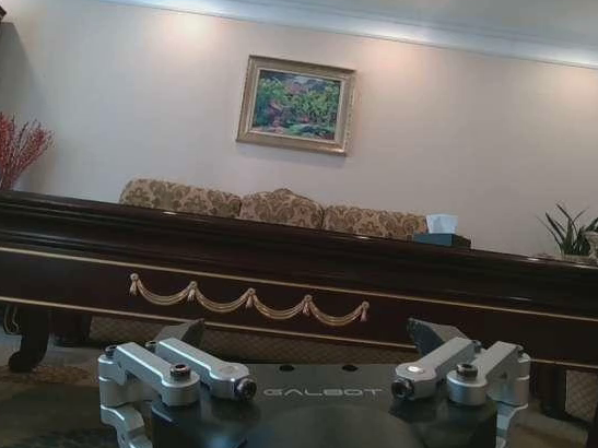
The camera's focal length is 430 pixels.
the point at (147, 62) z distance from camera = 121 in.
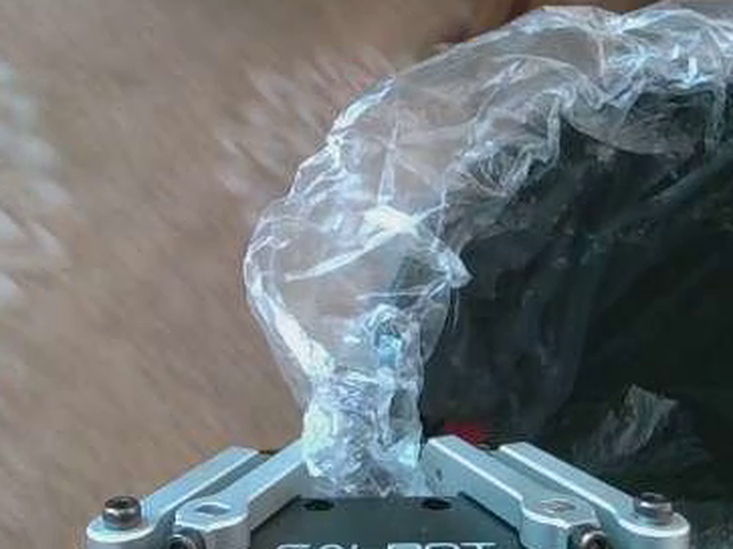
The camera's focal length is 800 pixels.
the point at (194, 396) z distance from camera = 21 in.
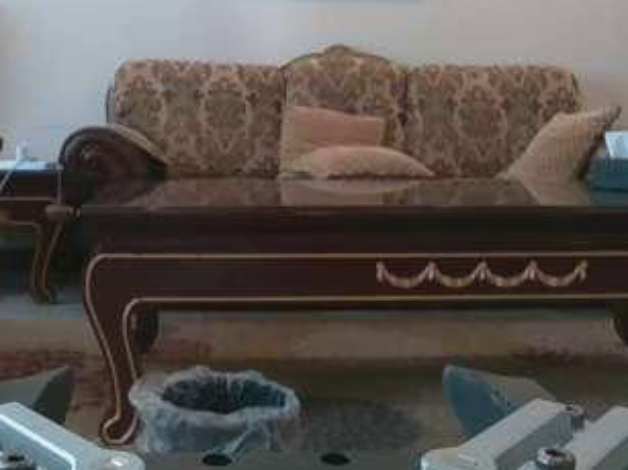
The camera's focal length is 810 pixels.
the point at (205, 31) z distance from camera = 145 in.
